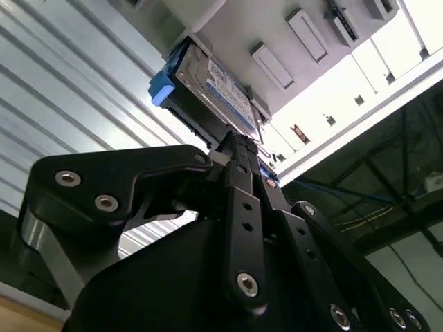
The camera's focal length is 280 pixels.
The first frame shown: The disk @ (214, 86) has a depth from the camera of 21.4 cm.
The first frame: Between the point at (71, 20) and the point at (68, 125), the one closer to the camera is the point at (71, 20).
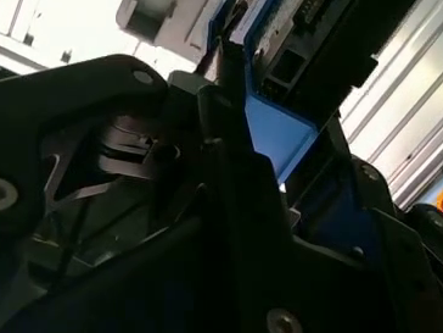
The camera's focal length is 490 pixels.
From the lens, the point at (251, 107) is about 12.0 cm away.
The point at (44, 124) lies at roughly 8.3 cm from the camera.
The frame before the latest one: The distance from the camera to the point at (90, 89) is 32.7 cm.
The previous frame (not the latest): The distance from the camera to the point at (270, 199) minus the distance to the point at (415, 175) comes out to -128.6 cm.
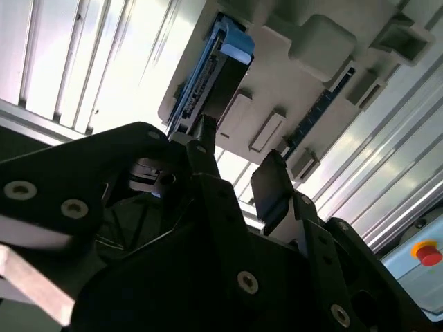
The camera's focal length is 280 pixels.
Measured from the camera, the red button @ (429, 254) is 38.4 cm away.
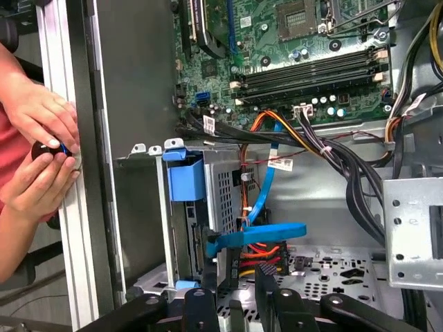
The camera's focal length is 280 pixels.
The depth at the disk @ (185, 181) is 20.8 cm.
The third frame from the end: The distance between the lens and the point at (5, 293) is 6.8 cm.
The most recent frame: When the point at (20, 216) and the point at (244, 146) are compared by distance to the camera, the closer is the point at (244, 146).
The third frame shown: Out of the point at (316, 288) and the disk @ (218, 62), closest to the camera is the point at (316, 288).
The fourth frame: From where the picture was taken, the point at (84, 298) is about 49.5 cm away.
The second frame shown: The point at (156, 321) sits 6.7 cm from the camera.
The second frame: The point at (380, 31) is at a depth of 11.3 cm.
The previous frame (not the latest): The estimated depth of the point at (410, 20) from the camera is 27.0 cm.
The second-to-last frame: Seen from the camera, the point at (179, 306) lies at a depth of 6.0 cm.
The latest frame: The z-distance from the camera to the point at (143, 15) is 30.1 cm.
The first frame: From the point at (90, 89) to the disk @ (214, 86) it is 19.1 cm.
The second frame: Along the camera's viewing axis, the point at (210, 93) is 11.4 cm out.
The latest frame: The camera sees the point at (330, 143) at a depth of 25.1 cm.
